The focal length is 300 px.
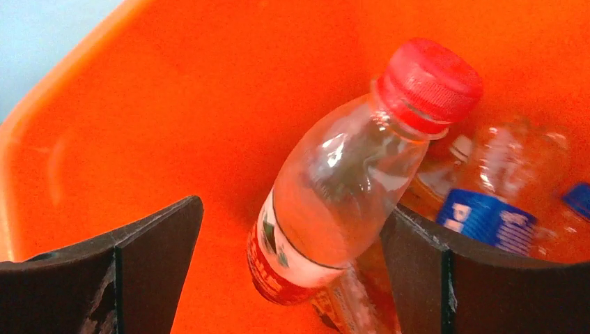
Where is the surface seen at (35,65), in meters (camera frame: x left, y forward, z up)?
(0.420, 0.491, 0.163)

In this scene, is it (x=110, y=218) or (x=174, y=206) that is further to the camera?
(x=110, y=218)

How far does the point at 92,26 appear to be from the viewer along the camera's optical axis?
0.410m

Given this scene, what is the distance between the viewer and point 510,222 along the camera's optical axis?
0.201m

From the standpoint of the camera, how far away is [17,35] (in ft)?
1.421

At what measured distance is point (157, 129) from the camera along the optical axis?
0.216m

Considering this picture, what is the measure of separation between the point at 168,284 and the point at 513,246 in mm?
212

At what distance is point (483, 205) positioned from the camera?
208 millimetres

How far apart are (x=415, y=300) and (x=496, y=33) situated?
193 millimetres

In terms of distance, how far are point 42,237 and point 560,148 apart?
331 millimetres

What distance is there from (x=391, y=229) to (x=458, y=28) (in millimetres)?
181

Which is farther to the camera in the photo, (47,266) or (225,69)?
(225,69)

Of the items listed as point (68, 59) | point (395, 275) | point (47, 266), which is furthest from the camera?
point (68, 59)

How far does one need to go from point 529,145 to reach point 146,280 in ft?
0.829

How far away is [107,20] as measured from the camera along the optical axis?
169 mm

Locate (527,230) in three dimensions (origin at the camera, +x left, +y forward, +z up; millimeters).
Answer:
(-159, 202, -43)

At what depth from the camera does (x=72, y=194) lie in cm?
17.7

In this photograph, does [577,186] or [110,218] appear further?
[577,186]

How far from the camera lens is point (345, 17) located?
0.852 feet

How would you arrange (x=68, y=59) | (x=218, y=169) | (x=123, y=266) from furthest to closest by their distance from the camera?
(x=218, y=169) → (x=68, y=59) → (x=123, y=266)

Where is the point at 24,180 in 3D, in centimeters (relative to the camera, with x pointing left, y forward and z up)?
(14.4, 16.2, -0.7)

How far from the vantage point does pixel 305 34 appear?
246 millimetres

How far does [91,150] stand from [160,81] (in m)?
0.061
